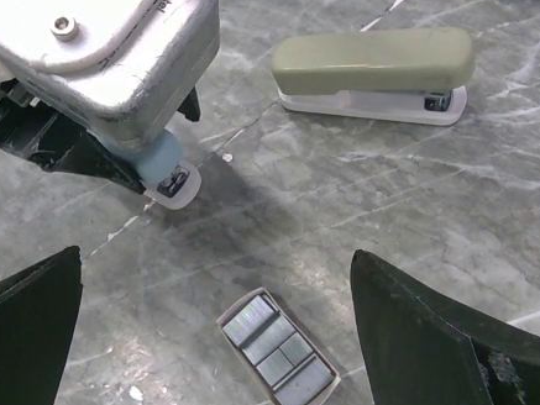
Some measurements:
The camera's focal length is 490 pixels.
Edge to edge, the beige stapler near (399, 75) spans five centimetres.
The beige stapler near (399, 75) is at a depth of twenty-four centimetres.
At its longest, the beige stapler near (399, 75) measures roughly ten centimetres.
